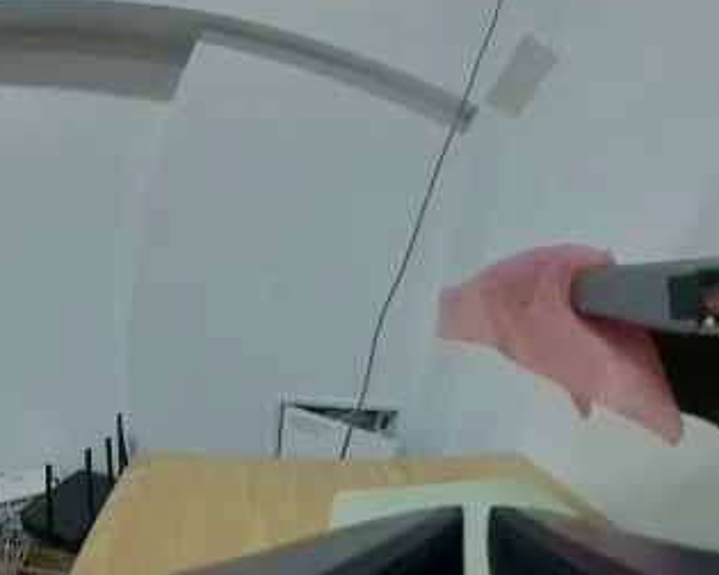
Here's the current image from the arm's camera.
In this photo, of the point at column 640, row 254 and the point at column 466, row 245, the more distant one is the point at column 466, row 245.
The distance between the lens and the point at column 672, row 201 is 0.35 m.
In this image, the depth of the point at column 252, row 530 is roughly 0.30 m.
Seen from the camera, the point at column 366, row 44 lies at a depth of 0.71 m.
